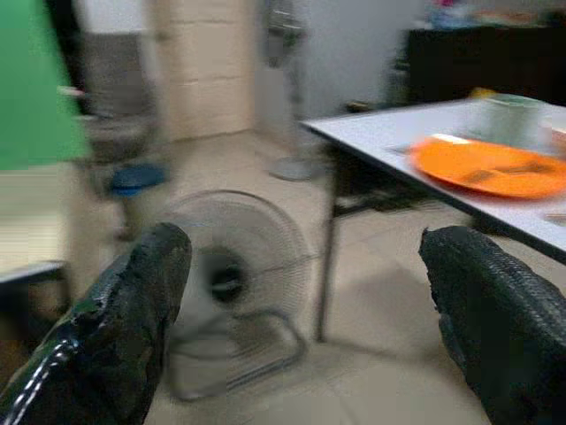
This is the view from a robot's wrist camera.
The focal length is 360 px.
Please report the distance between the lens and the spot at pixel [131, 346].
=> Approximately 66 mm.
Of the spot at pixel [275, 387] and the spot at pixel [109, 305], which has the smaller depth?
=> The spot at pixel [109, 305].
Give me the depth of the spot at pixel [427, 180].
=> Approximately 532 mm.
